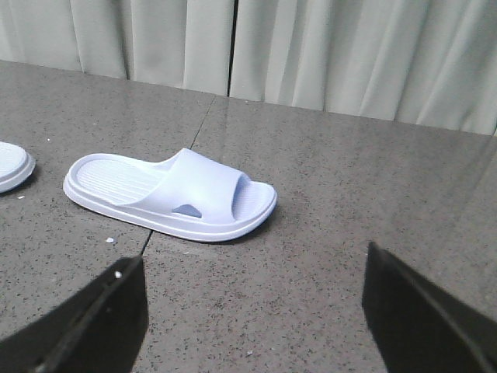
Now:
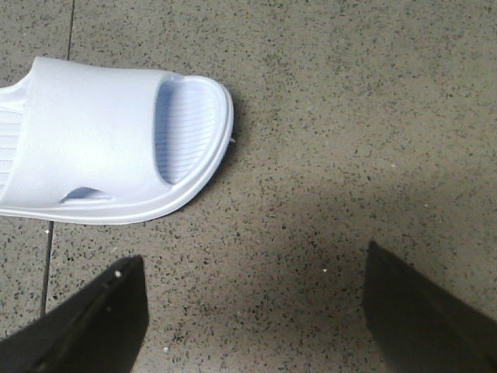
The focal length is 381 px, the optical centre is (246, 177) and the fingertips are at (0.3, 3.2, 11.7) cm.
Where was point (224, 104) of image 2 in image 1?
[272, 195]
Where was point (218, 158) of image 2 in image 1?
[264, 216]
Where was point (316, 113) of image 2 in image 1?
[321, 221]
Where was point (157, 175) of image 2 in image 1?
[230, 210]
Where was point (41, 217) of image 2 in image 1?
[148, 226]
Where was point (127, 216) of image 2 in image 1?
[203, 233]
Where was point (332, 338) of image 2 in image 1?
[320, 329]
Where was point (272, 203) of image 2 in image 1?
[290, 254]
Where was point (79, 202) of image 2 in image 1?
[181, 215]
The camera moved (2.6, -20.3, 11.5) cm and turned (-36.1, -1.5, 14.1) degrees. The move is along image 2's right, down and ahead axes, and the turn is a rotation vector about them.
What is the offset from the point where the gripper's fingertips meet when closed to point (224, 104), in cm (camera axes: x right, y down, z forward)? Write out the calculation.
Match in image 1: (272, 195)
Lens distortion: small
Corrected for the turn = (272, 195) rotated by (36.1, 1.5, -14.1) degrees = (258, -82)
Disparity in y = -82 − 104 = -186 px
Pixels from centre = -82 − 177 = -259 px
Depth = (focal length × move down − pixels from centre × move ahead) ÷ disparity = (381 × (-20.3) − (-259) × 11.5) ÷ (-186) = (-7734.3 − (-2978.5)) ÷ (-186) = -4755.8 ÷ (-186) = 25.6 cm
Right of the camera = (x − centre x) × depth ÷ focal length = (224 − 246) × 25.6 ÷ 381 = -1.5 cm
Down from the camera = (y − centre y) × depth ÷ focal length = (104 − 177) × 25.6 ÷ 381 = -4.9 cm
From the fingertips = (right, down, depth) − fingertips = (-1.5, -4.9, 25.6) − (0.3, 3.2, 11.7) = (-1.8, -8.1, 13.9) cm
Would closing now pinch that exact spot? no
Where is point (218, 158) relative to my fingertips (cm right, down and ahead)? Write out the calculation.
Match in image 1: (264, 216)
Lens distortion: small
Corrected for the turn = (264, 216) rotated by (36.1, 1.5, -14.1) degrees = (255, -51)
Disparity in y = -51 − 158 = -209 px
Pixels from centre = -51 − 177 = -228 px
Depth = (focal length × move down − pixels from centre × move ahead) ÷ disparity = (381 × (-20.3) − (-228) × 11.5) ÷ (-209) = (-7734.3 − (-2622)) ÷ (-209) = -5112.3 ÷ (-209) = 24.5 cm
Right of the camera = (x − centre x) × depth ÷ focal length = (218 − 246) × 24.5 ÷ 381 = -1.8 cm
Down from the camera = (y − centre y) × depth ÷ focal length = (158 − 177) × 24.5 ÷ 381 = -1.2 cm
From the fingertips = (right, down, depth) − fingertips = (-1.8, -1.2, 24.5) − (0.3, 3.2, 11.7) = (-2.1, -4.4, 12.8) cm
Would closing now pinch that exact spot? no
